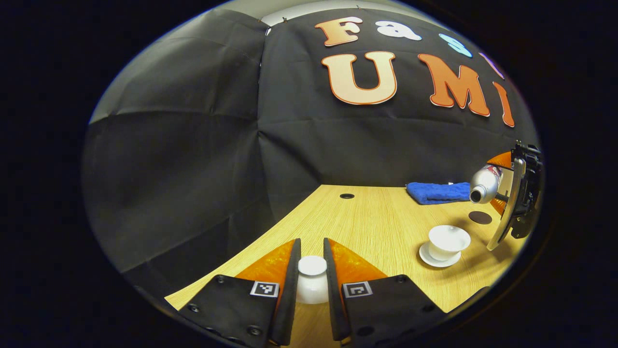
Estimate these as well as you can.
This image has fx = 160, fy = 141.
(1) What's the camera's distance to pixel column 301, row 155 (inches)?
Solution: Around 26.7in.
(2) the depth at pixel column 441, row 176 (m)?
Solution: The camera is 0.499m from pixel column 441, row 176.
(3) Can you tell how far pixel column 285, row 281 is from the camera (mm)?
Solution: About 73mm.
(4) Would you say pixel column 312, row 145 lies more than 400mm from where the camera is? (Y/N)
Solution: Y.
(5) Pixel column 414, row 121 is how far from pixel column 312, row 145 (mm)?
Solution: I'd say 457mm.
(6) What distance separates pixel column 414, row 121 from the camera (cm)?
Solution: I'd estimate 47.5cm.
